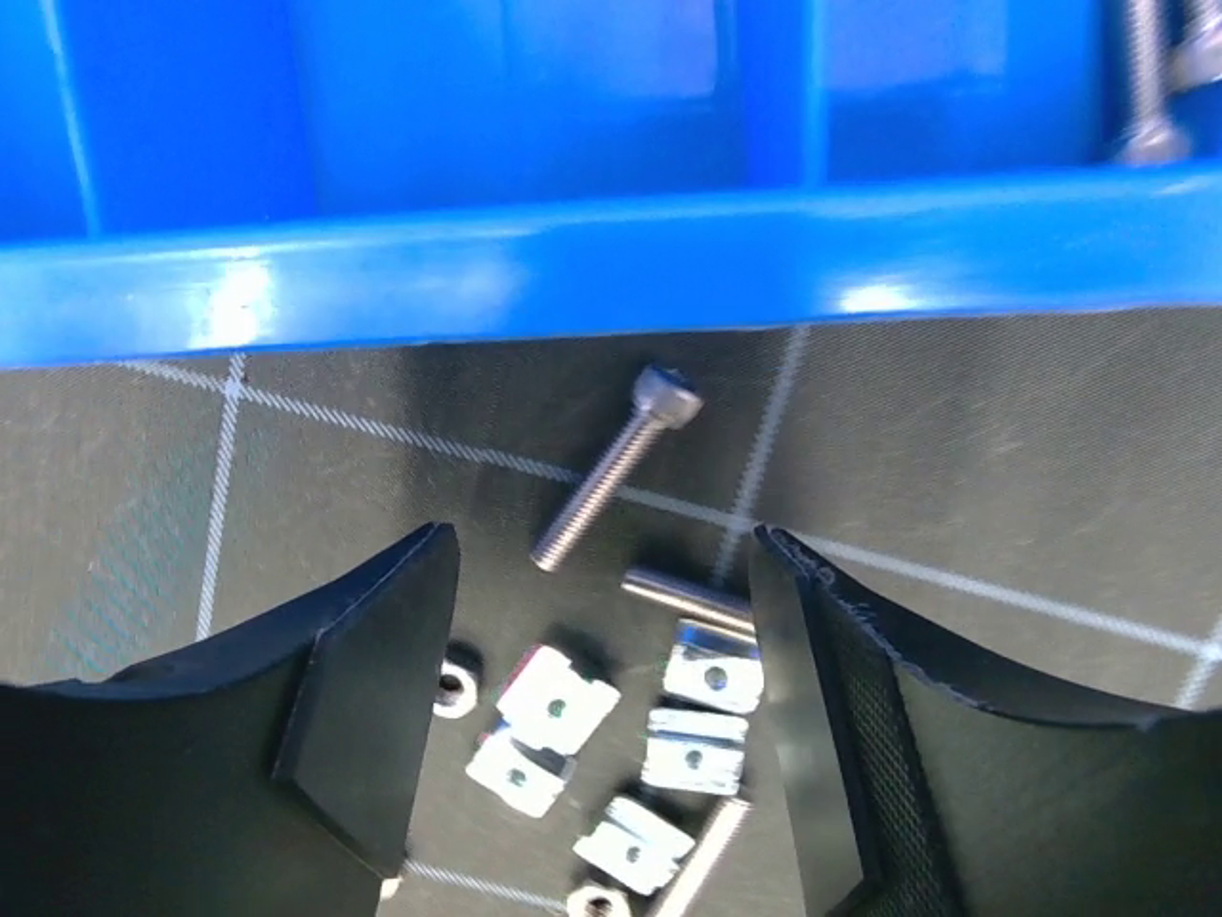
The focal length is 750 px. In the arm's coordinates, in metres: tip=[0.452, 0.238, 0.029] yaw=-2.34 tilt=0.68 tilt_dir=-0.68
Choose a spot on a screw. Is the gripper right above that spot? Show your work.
Screw: at (615, 469)
Going straight down, the gripper lands at: (603, 534)
Gap right in the picture ≈ 0.002 m
Gap up in the picture ≈ 0.015 m
Picture right, in the arm's axes = (cos(yaw), sin(yaw)) = (cos(-2.34), sin(-2.34)) = (-0.696, -0.718)
Picture up, in the arm's axes = (-sin(yaw), cos(yaw)) = (0.718, -0.696)
Move = gap right · picture right + gap up · picture up = 0.002 · (-0.696, -0.718) + 0.015 · (0.718, -0.696) = (0.009, -0.012) m
New position = tip + move = (0.452, 0.238) + (0.009, -0.012) = (0.461, 0.226) m
Distance to move = √(0.009² + (-0.012)²) = 0.015 m
Lined up (within 0.02 m)? 0.015 < 0.02, so yes
